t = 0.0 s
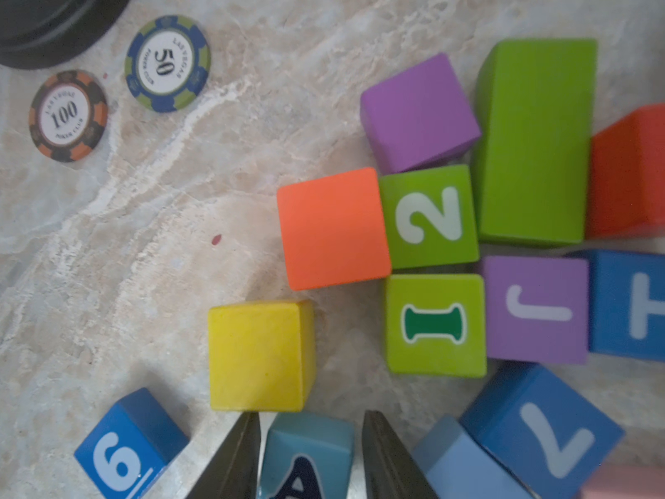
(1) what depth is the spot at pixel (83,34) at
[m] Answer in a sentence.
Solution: The spot at pixel (83,34) appears at a camera distance of 0.128 meters.
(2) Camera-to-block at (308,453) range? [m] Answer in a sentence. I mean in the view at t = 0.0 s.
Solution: The estimated depth of the block at (308,453) from the camera is 0.080 meters.
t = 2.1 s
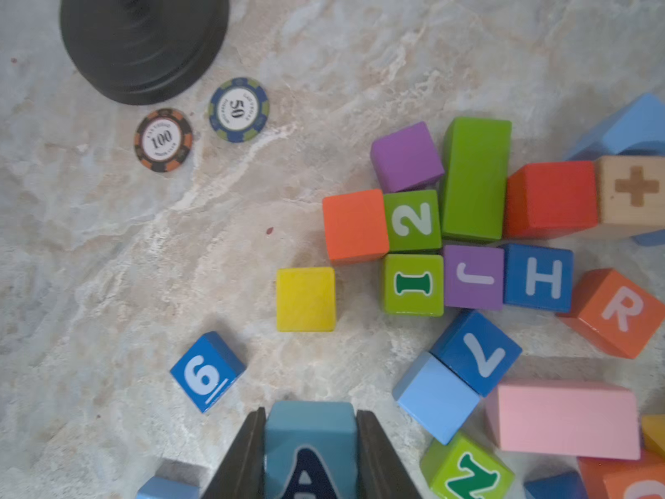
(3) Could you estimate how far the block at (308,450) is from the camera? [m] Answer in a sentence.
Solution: Looking through the camera, the block at (308,450) is about 0.071 meters away.
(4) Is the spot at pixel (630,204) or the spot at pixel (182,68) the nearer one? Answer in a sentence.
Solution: In this photo, of the spot at pixel (630,204) and the spot at pixel (182,68), the one closer to the camera is the spot at pixel (630,204).
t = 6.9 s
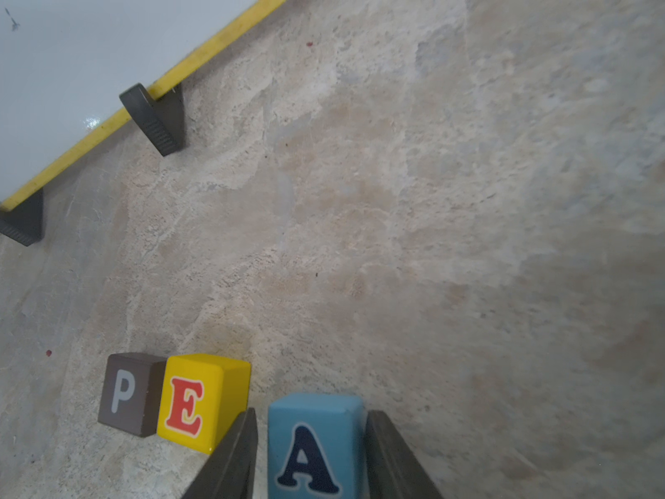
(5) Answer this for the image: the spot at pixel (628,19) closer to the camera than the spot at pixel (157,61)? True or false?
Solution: True
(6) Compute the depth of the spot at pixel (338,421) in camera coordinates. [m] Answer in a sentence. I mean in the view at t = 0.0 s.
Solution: Relative to the camera, the spot at pixel (338,421) sits at a depth of 0.098 meters.
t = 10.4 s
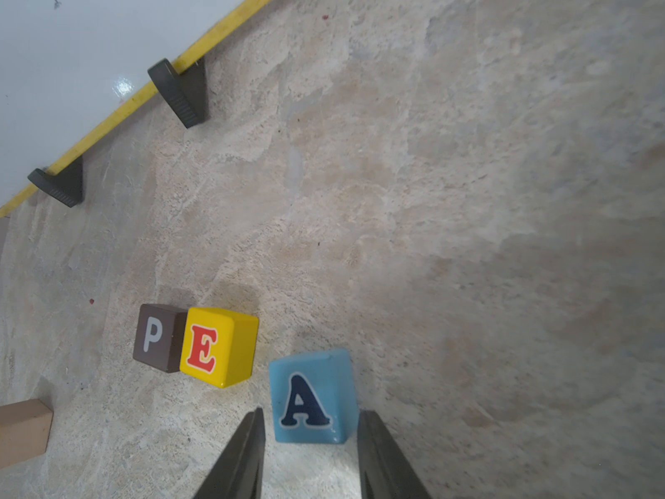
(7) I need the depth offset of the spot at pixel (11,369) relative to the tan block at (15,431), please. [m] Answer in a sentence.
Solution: The depth of the spot at pixel (11,369) minus the depth of the tan block at (15,431) comes out to 0.061 meters.
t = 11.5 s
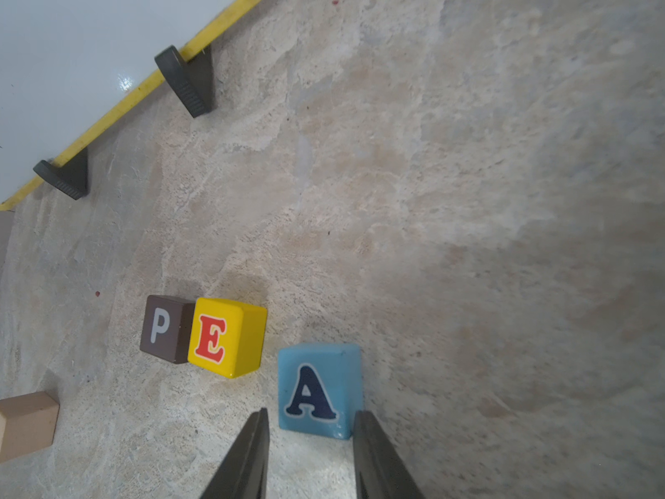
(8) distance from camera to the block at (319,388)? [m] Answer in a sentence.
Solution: The block at (319,388) lies at roughly 0.095 meters from the camera.
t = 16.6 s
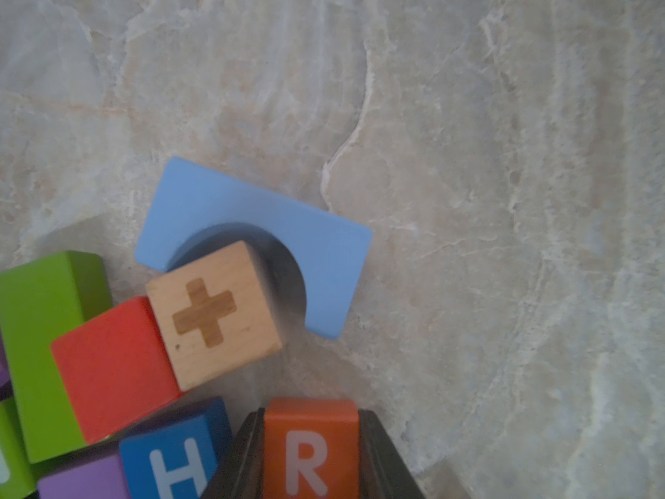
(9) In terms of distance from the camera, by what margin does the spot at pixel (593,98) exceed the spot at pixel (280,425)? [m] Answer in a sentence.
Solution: Relative to the camera, the spot at pixel (593,98) is deeper than the spot at pixel (280,425) by 0.034 meters.
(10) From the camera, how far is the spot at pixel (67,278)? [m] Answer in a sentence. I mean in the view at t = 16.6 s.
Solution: The picture puts the spot at pixel (67,278) at a depth of 0.086 meters.
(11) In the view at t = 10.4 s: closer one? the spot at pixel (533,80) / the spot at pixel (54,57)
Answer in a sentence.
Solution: Of the spot at pixel (54,57) and the spot at pixel (533,80), the one nearer the lens is the spot at pixel (533,80).
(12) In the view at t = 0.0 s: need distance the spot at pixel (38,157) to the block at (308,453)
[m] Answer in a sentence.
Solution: The vector from the spot at pixel (38,157) to the block at (308,453) has a length of 0.182 meters.
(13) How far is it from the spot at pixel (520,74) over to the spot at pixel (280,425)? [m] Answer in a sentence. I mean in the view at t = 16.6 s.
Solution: The distance separating the spot at pixel (520,74) and the spot at pixel (280,425) is roughly 0.147 meters.
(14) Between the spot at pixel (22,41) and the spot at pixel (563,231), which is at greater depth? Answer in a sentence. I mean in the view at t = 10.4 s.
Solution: Between the spot at pixel (22,41) and the spot at pixel (563,231), the one lying at greater depth is the spot at pixel (22,41).
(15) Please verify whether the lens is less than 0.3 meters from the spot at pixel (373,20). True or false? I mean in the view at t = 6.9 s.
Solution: True
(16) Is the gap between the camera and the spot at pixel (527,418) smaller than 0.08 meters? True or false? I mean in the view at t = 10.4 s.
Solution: False
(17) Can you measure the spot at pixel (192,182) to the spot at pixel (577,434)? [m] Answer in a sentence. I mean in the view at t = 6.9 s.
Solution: The straight-line distance between the spot at pixel (192,182) and the spot at pixel (577,434) is 0.187 meters.
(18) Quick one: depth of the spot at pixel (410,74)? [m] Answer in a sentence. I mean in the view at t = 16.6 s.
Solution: The spot at pixel (410,74) is at a depth of 0.116 meters.
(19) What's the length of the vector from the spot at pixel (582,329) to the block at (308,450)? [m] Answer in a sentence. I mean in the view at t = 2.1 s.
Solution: From the spot at pixel (582,329) to the block at (308,450) it is 0.157 meters.
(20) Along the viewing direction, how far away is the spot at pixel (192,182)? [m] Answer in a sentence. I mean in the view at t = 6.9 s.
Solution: The estimated depth of the spot at pixel (192,182) from the camera is 0.155 meters.
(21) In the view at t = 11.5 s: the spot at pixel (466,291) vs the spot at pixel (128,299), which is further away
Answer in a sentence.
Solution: Looking at the spot at pixel (466,291) and the spot at pixel (128,299), the one further back is the spot at pixel (128,299).
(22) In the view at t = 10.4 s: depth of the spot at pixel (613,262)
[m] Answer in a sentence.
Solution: The estimated depth of the spot at pixel (613,262) from the camera is 0.095 meters.
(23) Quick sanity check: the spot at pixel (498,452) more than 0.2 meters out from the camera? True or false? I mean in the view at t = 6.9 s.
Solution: False
